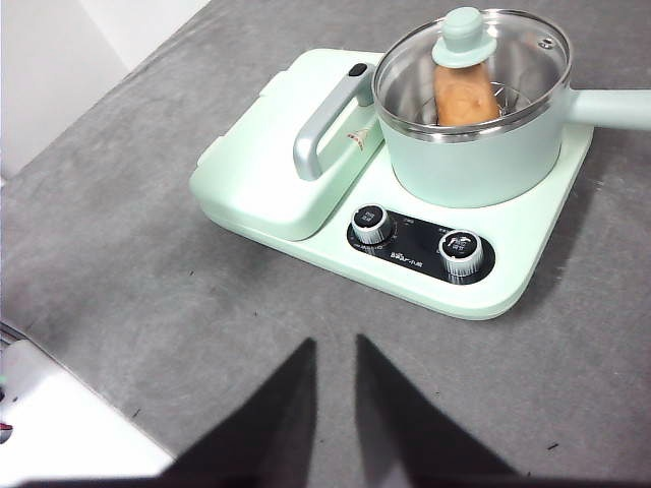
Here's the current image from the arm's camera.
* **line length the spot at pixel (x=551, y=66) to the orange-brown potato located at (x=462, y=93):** 6.8 cm
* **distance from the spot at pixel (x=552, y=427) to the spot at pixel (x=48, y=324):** 54.5 cm
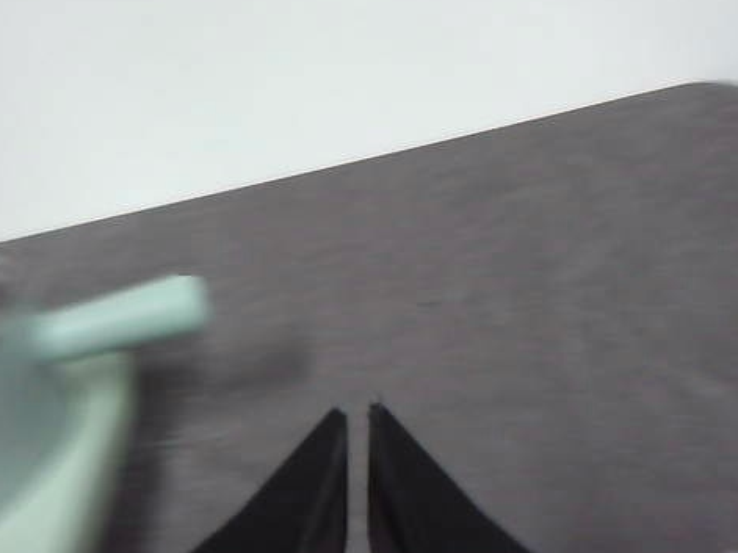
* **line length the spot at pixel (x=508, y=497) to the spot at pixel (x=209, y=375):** 22.7 cm
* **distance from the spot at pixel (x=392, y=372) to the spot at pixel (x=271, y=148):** 36.7 cm
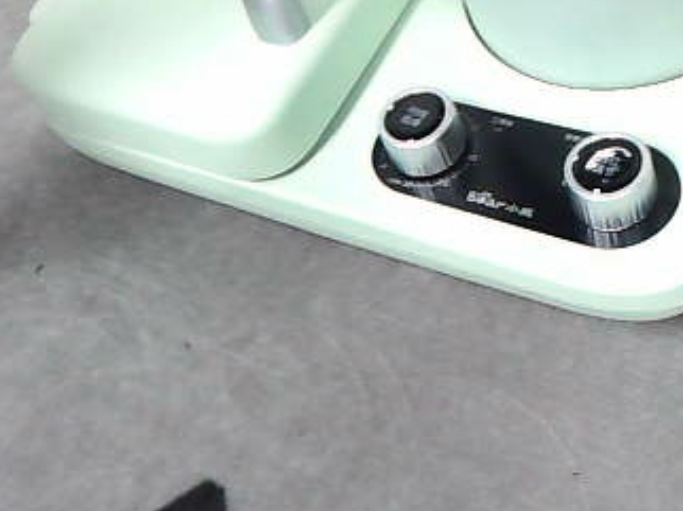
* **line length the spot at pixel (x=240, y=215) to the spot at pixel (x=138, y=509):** 15.5 cm
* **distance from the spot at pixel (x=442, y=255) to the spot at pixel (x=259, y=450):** 11.9 cm
